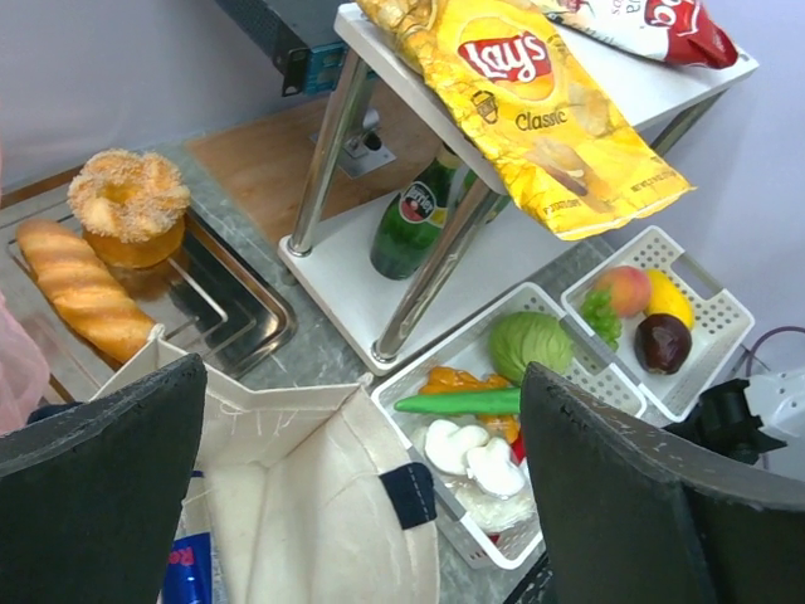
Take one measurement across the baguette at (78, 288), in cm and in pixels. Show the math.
Actual span ≈ 6.3 cm
Edges: (55, 308), (104, 266)
Apparent span = √((104 − 55)² + (308 − 266)²) = 65 px
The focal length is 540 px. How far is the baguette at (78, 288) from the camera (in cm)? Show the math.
Depth = focal length × actual span ÷ apparent span = 540 × 6.3 ÷ 65 = 52.3 cm
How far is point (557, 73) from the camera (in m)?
0.413
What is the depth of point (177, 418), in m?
0.126
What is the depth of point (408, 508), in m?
0.343
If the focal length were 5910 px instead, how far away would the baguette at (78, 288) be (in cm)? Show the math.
Depth = focal length × actual span ÷ apparent span = 5910 × 6.3 ÷ 65 = 572.8 cm
